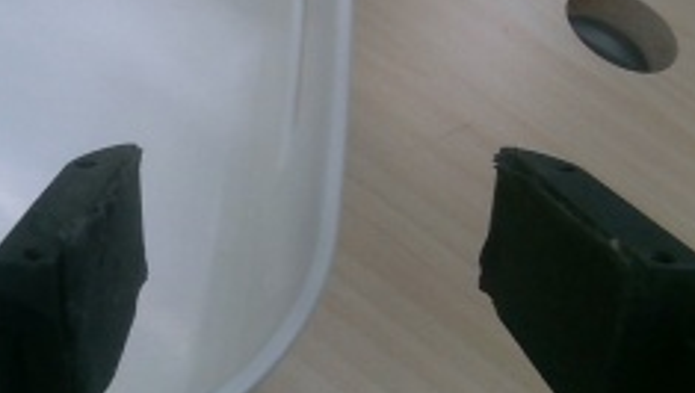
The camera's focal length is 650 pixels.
additional distance pixel (329, 296) beyond pixel (22, 338) = 12.5 cm
viewer distance to pixel (649, 31) = 30.4 cm
sensor-to-pixel (173, 202) distance = 18.7 cm
pixel (628, 172) depth estimate = 24.8 cm
pixel (581, 243) distance from viewpoint = 8.2 cm
pixel (427, 240) observed depth = 20.9 cm
